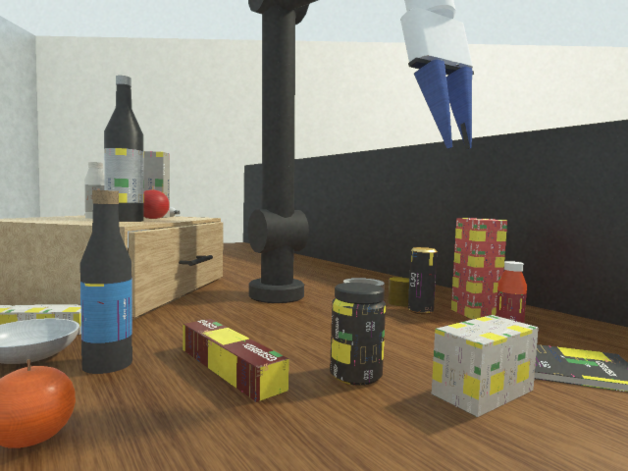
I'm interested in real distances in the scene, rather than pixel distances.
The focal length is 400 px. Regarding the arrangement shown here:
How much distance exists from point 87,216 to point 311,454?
0.795 m

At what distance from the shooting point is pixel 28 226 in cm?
72.7

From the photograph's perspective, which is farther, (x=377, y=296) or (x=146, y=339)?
(x=146, y=339)

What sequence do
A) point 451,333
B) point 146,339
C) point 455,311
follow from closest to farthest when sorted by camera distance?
1. point 451,333
2. point 146,339
3. point 455,311

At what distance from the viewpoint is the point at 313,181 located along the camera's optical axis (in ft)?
5.293

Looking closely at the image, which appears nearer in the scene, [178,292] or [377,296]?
[377,296]

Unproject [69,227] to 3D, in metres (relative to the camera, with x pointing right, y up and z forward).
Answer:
(-0.433, 0.015, 0.714)

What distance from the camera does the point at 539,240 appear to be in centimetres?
91.7

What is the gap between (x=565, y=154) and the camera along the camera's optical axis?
0.869 meters

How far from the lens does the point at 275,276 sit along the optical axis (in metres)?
0.905

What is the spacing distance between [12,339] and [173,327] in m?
0.225

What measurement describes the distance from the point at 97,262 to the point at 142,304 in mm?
264

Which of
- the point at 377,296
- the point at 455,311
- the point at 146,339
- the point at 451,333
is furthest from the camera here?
the point at 455,311

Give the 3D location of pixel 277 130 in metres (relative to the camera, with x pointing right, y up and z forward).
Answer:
(-0.081, 0.231, 0.884)

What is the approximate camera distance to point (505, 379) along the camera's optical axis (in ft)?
1.508

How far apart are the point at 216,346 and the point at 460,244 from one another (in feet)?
1.822

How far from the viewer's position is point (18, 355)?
505 millimetres

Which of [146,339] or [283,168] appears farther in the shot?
[283,168]

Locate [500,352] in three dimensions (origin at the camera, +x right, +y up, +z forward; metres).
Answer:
(0.208, -0.130, 0.448)

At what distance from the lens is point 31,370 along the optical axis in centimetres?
36.5

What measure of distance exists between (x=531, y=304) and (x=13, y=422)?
0.963 meters

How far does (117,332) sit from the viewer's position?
20.31 inches

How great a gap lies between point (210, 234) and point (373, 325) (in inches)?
25.39
